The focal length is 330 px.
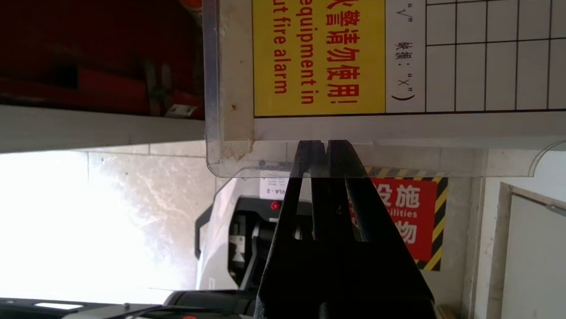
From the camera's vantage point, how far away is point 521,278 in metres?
0.92

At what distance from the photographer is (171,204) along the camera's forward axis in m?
1.44

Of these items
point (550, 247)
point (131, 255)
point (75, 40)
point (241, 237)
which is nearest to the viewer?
point (75, 40)

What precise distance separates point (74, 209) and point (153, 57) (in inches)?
62.18

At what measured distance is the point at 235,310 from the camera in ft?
1.73

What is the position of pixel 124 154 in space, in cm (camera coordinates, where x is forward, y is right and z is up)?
(147.9, -70.8, 2.0)

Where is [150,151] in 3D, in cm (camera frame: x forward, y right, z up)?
(144.8, -58.0, 3.3)

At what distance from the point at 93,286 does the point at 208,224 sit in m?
0.84

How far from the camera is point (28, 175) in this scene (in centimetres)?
158.0

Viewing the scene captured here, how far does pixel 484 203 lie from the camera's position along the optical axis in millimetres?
1098

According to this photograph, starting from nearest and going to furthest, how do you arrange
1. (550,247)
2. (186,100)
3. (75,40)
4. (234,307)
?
(75,40), (186,100), (234,307), (550,247)

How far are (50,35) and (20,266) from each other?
1.96m

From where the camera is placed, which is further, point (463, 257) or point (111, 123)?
point (463, 257)

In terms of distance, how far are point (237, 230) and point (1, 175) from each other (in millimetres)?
1273

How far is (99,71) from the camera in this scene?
0.21 m

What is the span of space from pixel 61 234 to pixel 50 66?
1.73 meters

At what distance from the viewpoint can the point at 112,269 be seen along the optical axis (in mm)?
1545

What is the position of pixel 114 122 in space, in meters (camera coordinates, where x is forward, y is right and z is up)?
(0.199, -0.101, 0.022)

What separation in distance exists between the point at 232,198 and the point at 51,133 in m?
0.98

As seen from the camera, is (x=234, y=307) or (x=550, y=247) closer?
(x=234, y=307)

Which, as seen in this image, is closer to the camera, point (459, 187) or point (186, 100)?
point (186, 100)

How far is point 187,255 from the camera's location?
145.5 centimetres

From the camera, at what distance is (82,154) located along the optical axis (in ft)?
4.96
